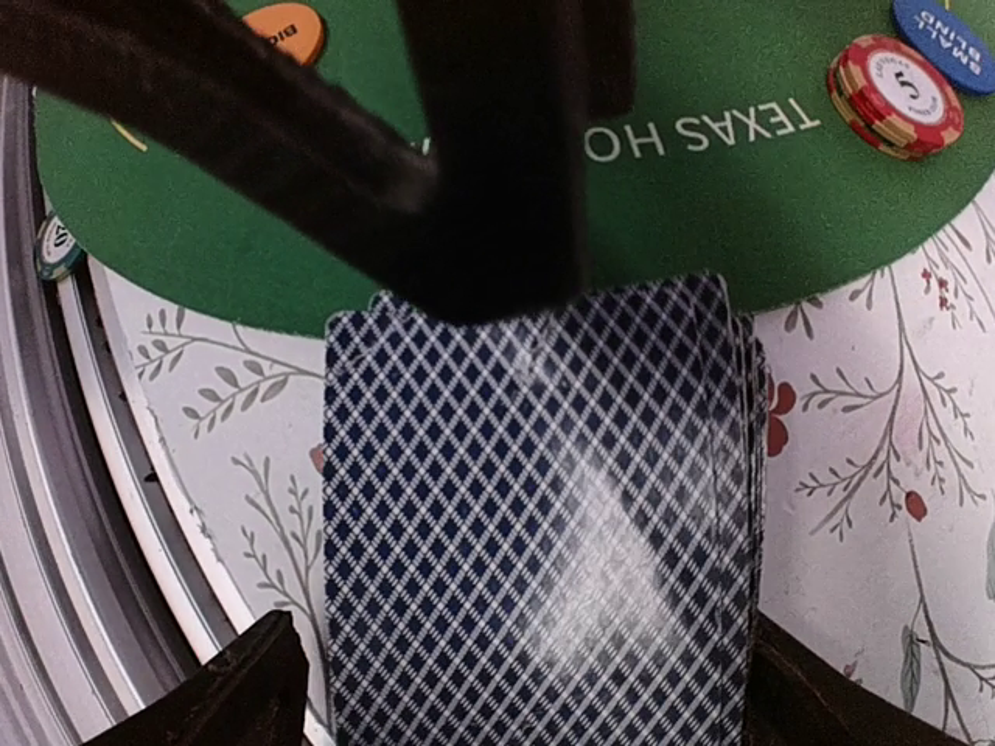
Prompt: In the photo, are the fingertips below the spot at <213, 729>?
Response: No.

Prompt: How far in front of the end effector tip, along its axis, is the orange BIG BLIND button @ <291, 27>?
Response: 10.6 centimetres along the approach axis.

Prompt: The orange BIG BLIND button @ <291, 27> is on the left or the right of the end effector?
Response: Going by the photo, left.

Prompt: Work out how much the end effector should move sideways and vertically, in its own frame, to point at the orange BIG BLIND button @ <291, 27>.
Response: Go 6.7 centimetres left and 12.8 centimetres up.

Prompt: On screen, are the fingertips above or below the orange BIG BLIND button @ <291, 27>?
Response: In the frame, the fingertips are below the orange BIG BLIND button @ <291, 27>.

